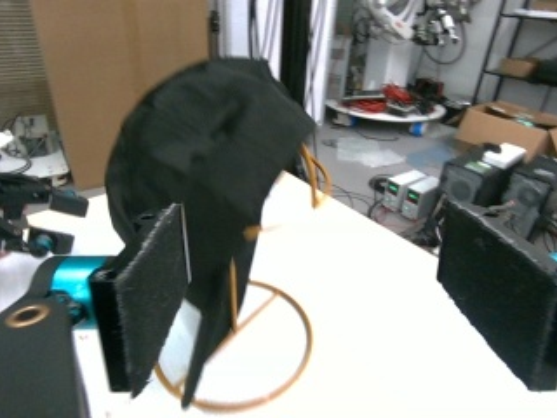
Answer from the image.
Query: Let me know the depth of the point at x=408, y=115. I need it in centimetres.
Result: Roughly 286.0 centimetres
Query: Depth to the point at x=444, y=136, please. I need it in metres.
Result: Roughly 2.886 metres
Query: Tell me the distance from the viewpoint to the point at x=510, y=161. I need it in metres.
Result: Roughly 1.526 metres
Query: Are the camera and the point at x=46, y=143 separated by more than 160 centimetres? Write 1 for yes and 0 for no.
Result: 1
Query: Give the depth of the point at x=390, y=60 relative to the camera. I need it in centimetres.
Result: Roughly 296.5 centimetres
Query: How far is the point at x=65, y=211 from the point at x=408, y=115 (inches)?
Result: Roughly 110.6 inches
